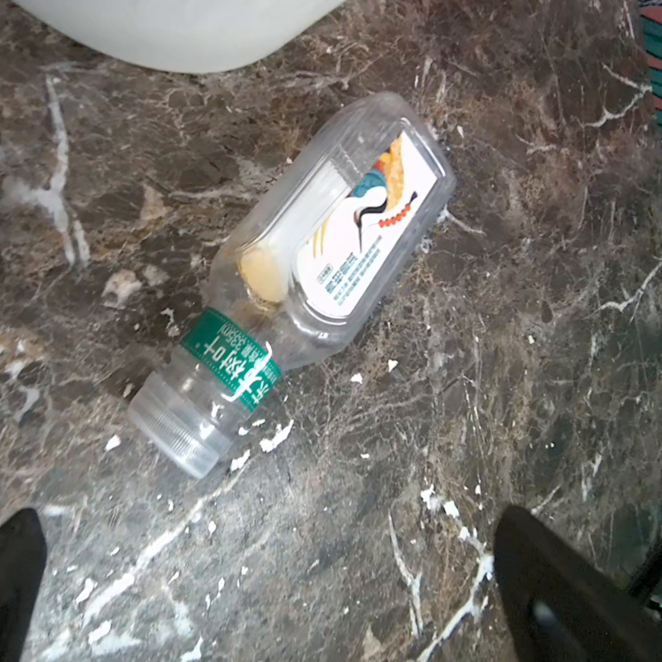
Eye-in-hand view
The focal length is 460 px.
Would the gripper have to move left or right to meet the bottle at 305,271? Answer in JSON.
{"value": "right"}

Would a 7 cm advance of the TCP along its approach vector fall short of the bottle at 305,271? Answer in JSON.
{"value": true}

